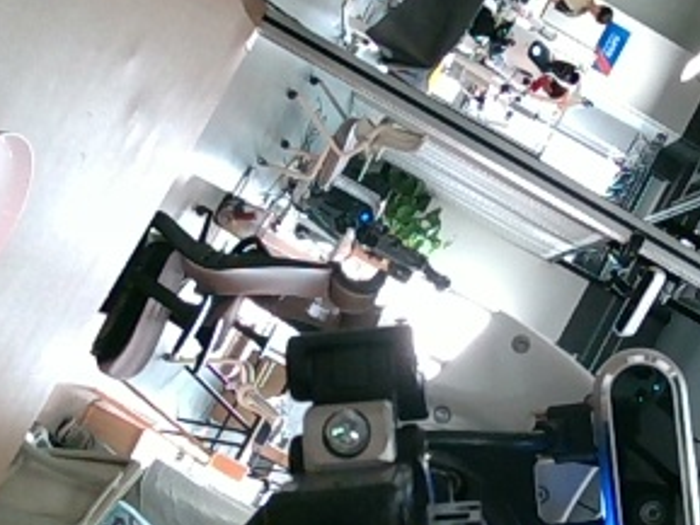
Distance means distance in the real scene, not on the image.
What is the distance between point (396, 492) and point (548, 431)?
107mm

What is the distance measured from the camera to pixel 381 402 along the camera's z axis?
19.7 centimetres

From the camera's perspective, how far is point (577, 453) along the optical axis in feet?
0.855

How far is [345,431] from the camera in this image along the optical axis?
0.191 metres

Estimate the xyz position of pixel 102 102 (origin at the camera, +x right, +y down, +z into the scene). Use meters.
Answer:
(-0.284, -0.183, 1.138)

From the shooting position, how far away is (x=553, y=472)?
0.870 ft

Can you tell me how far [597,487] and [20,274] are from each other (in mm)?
1022

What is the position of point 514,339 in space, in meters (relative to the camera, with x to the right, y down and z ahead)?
(0.058, 0.027, 0.324)

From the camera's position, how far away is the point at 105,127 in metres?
1.188

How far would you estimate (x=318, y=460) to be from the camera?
18.7 centimetres

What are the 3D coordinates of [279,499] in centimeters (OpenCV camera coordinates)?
(-1.3, 4.5, 17.7)

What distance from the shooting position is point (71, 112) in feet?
3.502

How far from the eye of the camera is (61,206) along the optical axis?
3.870ft

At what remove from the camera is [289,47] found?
4.798ft
